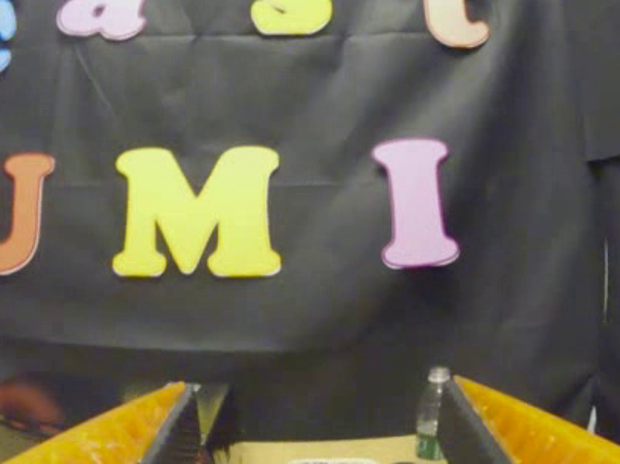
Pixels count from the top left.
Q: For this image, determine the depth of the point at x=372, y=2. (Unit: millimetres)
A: 1100 millimetres
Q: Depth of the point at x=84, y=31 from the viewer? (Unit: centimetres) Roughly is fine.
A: 101 centimetres
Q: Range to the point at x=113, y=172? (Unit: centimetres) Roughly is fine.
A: 101 centimetres
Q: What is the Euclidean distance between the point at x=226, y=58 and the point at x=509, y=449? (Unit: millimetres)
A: 1109 millimetres
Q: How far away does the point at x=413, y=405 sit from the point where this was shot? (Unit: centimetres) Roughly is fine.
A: 96 centimetres
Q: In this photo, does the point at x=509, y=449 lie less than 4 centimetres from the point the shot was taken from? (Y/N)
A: N
